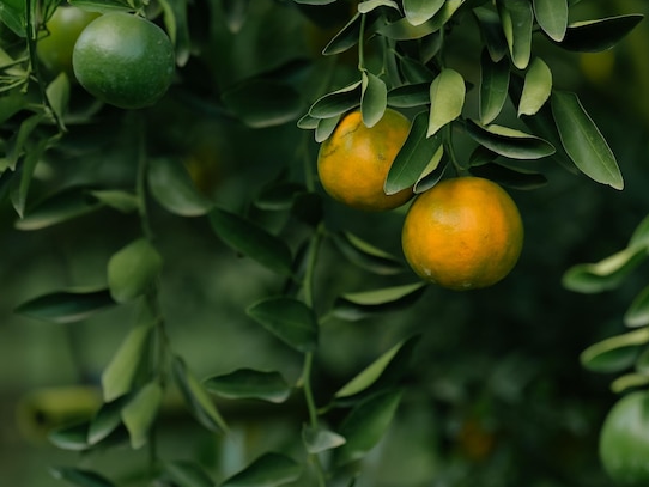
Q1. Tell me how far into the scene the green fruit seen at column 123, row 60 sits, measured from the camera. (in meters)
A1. Approximately 0.947 m

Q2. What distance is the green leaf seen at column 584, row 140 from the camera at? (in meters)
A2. Approximately 0.951 m

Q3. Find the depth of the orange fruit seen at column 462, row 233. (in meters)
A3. Approximately 0.967 m

